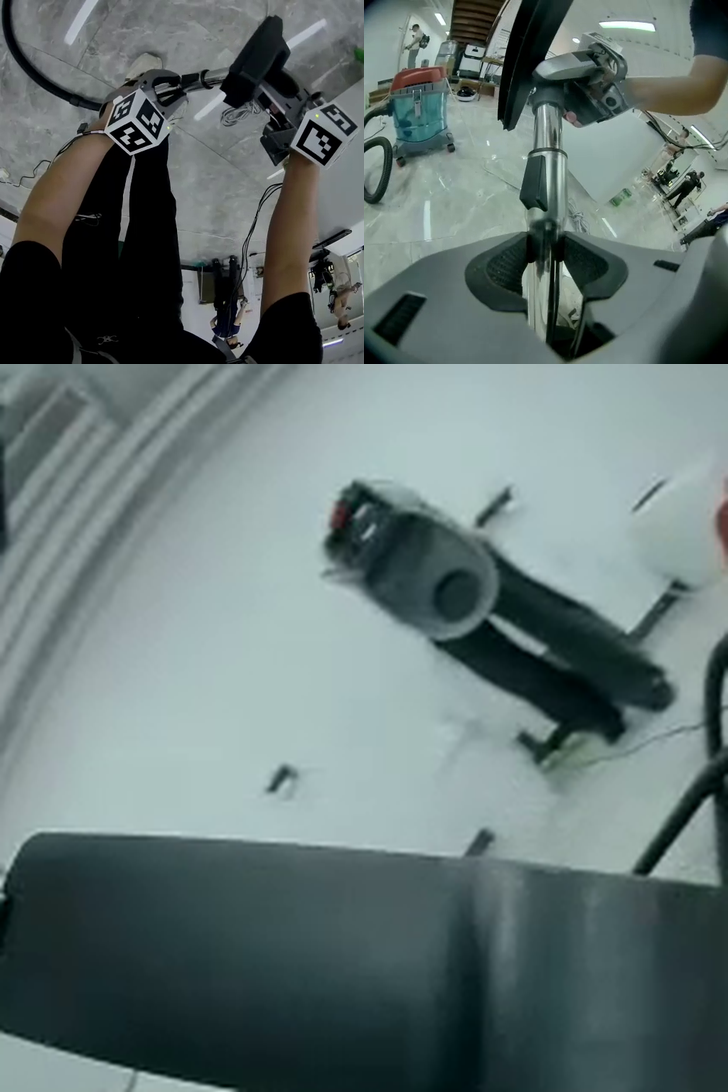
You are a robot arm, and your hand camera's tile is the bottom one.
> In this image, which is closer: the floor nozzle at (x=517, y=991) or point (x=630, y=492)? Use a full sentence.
Out of the floor nozzle at (x=517, y=991) and point (x=630, y=492), closest to the camera is the floor nozzle at (x=517, y=991).
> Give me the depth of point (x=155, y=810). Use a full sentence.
In this image, the depth of point (x=155, y=810) is roughly 300.7 cm.
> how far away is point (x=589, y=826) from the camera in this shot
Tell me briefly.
Point (x=589, y=826) has a depth from the camera of 148.5 cm.
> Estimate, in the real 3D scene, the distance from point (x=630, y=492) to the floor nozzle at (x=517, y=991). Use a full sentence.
distance from point (x=630, y=492) to the floor nozzle at (x=517, y=991) is roughly 315.2 cm
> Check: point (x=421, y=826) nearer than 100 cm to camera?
No.
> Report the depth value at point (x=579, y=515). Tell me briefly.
Point (x=579, y=515) has a depth from the camera of 265.2 cm.
